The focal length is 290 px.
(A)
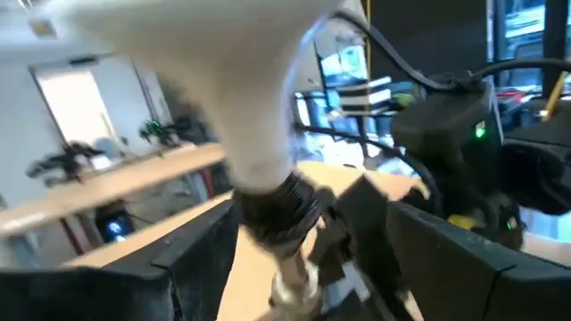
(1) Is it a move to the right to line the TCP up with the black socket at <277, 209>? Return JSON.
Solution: {"result": false}
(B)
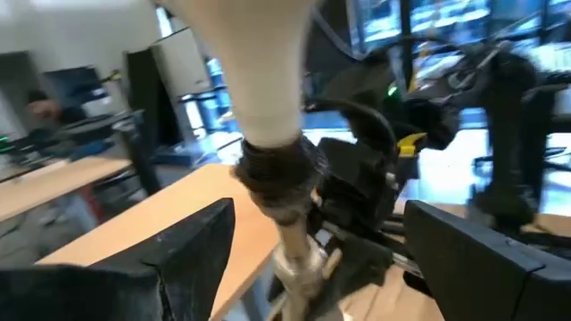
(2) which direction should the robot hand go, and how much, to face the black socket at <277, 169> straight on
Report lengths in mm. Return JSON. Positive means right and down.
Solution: {"right_mm": -16, "down_mm": -1}
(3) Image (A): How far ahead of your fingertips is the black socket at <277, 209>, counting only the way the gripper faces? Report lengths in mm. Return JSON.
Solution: {"result_mm": 28}
